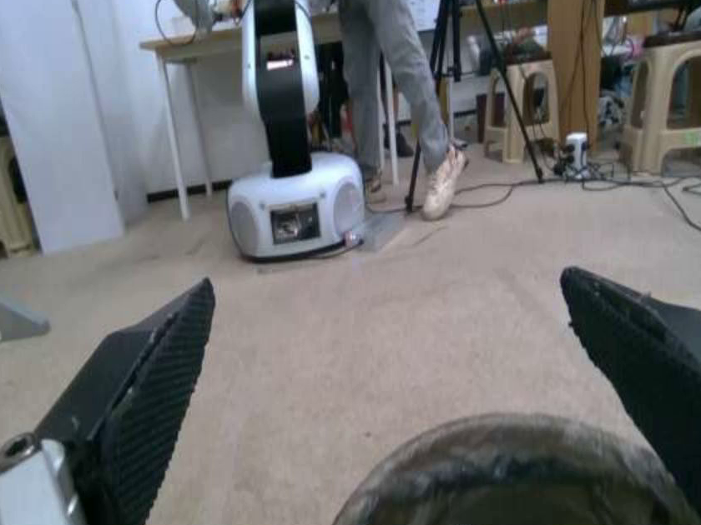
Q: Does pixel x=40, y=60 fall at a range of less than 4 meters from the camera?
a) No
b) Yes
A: b
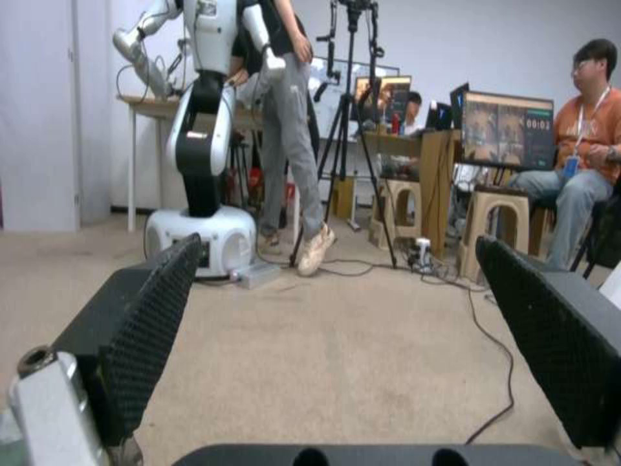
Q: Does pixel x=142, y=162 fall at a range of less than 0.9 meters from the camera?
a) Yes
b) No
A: b
